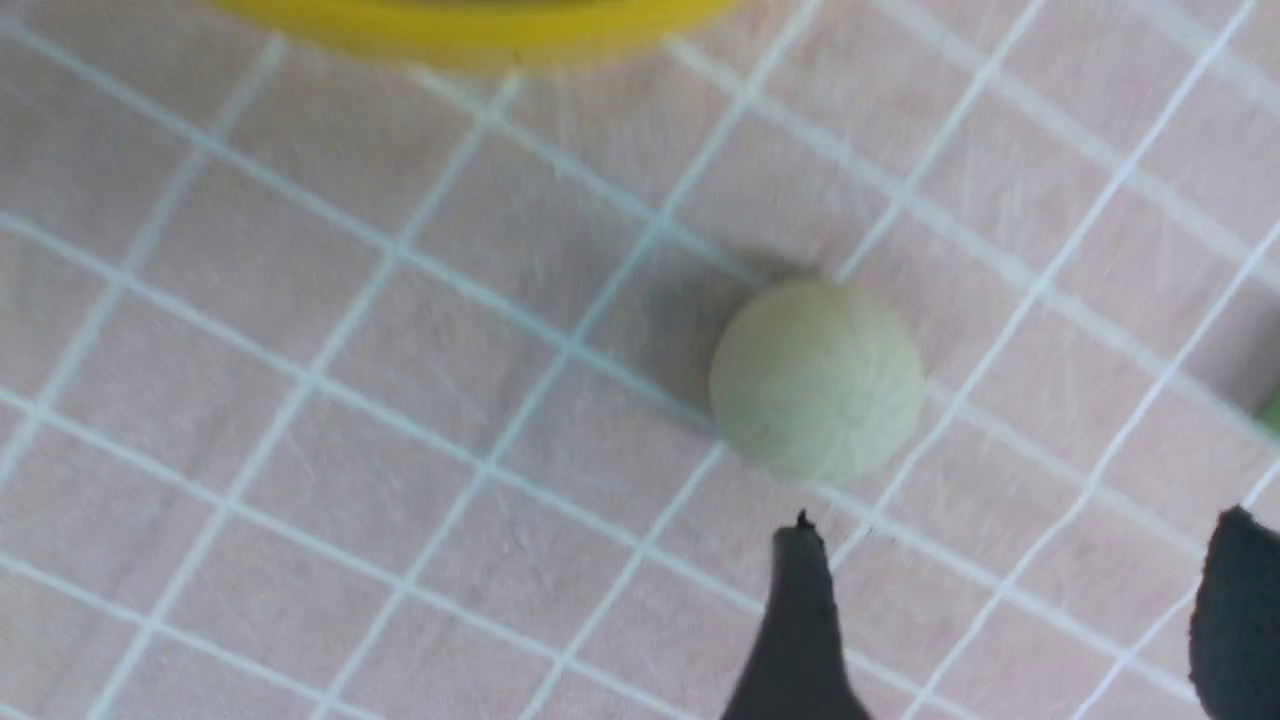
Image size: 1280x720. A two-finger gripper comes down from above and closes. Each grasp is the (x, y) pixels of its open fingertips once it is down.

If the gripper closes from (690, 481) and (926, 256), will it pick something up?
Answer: Yes

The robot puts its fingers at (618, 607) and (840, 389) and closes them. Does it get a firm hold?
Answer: No

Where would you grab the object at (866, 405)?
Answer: [[714, 481], [910, 265]]

